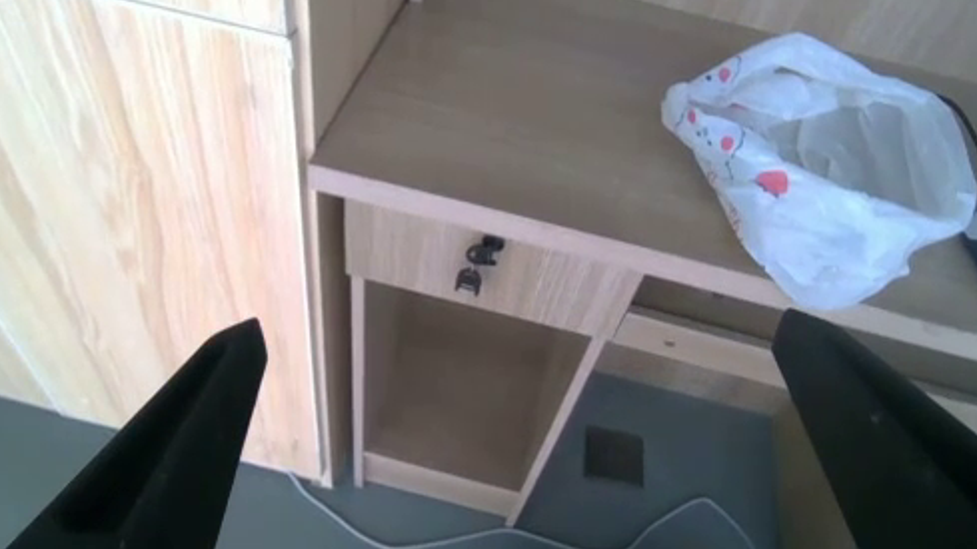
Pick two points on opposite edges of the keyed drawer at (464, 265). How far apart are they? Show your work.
True size ~ 28.3 cm
Edges: (346, 236), (623, 306)
Apparent size = sqrt((623 - 346)**2 + (306 - 236)**2) = 286 px
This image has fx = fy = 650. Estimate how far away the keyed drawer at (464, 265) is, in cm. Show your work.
Distance = focal length * true size / apparent size = 650 * 28.3 / 286 = 64.3 cm
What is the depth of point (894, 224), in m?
0.513
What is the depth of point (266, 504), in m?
1.115
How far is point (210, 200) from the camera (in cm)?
62.8
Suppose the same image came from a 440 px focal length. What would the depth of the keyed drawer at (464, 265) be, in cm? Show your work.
Distance = focal length * true size / apparent size = 440 * 28.3 / 286 = 43.5 cm
